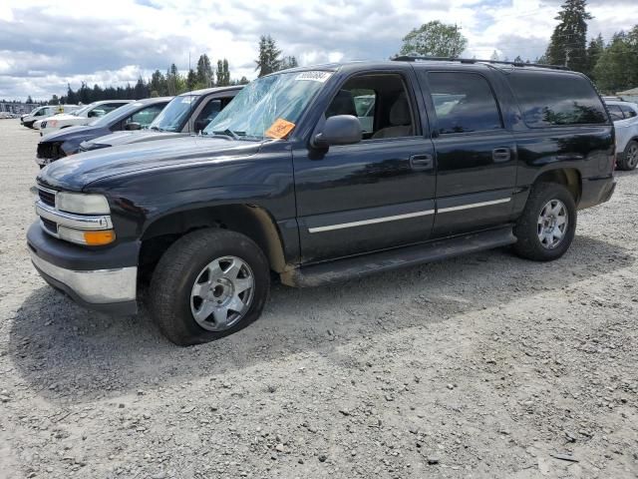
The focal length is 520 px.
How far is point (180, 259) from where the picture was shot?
3348mm

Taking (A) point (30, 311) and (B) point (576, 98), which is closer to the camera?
(A) point (30, 311)

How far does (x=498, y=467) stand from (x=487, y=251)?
366 centimetres

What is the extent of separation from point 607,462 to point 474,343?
48.3 inches

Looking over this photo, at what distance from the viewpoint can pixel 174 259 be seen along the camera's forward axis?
3.36 m

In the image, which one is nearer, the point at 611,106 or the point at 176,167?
the point at 176,167

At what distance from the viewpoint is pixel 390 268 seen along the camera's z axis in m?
4.16

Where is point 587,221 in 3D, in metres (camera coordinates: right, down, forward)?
(3.77, -0.26, 7.29)

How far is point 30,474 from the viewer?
2.36 m

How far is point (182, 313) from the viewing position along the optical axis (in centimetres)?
338

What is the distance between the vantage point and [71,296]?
3.25 meters

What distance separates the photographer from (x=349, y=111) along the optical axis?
4.45 m

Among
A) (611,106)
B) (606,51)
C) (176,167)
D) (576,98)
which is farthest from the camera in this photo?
(606,51)

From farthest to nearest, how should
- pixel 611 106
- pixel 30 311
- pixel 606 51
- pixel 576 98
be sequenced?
pixel 606 51
pixel 611 106
pixel 576 98
pixel 30 311

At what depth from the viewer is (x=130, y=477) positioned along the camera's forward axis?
2338 millimetres

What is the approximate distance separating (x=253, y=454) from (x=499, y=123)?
12.2ft

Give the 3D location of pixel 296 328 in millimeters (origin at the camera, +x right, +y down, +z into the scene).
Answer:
(-165, 658, 3834)

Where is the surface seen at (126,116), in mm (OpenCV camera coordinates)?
(-3547, -2264, 9555)

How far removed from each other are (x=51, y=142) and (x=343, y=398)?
809cm

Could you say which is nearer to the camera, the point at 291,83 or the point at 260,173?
the point at 260,173

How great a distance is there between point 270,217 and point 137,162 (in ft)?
3.12

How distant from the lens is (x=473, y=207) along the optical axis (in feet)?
15.3

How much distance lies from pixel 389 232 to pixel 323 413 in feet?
5.88
